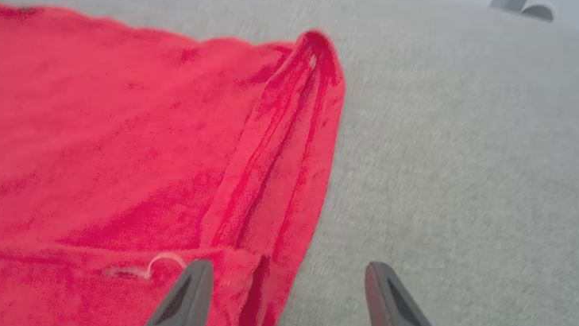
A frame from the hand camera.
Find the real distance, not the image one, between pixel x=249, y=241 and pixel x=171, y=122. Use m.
0.085

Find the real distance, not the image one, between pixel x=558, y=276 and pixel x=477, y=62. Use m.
0.157

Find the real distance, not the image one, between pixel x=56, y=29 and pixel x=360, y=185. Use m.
0.224

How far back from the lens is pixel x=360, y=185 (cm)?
21.1

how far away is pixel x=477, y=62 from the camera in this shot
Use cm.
28.4

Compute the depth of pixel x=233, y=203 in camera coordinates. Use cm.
19.2

